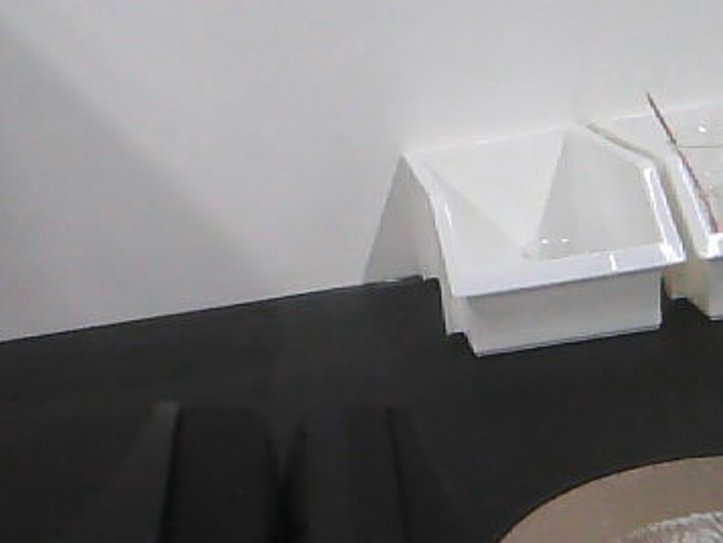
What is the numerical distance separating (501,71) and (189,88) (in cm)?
26.5

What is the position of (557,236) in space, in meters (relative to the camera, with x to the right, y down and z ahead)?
(0.165, -0.030, 0.857)

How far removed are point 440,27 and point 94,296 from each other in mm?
384

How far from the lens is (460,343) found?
72.2cm

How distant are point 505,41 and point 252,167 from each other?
0.239 metres

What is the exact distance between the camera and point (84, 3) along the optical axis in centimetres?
81.0

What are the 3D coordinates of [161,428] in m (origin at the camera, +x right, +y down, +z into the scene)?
(-0.022, 0.017, 0.110)

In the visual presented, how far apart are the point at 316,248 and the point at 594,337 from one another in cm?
27.9

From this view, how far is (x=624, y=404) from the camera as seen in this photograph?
0.599 meters

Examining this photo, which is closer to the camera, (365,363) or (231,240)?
(365,363)

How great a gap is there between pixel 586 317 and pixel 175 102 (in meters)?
0.385

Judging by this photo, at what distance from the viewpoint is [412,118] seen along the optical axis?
856 millimetres

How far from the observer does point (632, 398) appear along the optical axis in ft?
1.989

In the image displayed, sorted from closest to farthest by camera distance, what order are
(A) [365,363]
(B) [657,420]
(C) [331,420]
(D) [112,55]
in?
1. (C) [331,420]
2. (B) [657,420]
3. (A) [365,363]
4. (D) [112,55]

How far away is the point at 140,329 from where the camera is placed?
2.819 feet

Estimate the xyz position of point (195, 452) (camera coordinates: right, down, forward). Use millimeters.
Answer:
(-18, 19, 106)

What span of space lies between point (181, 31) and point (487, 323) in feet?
1.185

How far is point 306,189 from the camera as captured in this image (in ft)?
2.845

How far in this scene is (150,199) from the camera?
860 millimetres

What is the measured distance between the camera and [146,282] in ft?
2.889

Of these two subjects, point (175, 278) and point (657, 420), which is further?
point (175, 278)

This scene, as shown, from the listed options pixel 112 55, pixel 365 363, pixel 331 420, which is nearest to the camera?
pixel 331 420

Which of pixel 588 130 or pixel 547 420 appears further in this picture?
pixel 588 130
